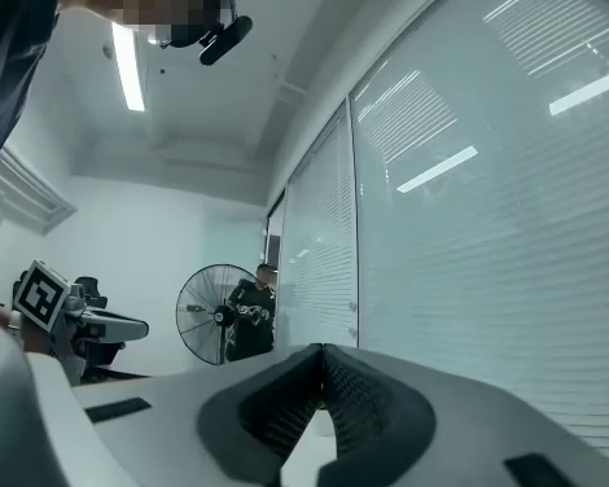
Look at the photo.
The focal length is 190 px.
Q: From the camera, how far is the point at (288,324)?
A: 1.39 m
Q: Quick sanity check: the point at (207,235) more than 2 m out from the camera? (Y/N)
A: Y
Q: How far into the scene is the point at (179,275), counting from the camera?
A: 2.30 m
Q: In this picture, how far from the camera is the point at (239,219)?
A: 2.70 m
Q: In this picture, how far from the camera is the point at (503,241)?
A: 0.29 m
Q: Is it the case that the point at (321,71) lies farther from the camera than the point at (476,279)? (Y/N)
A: Y
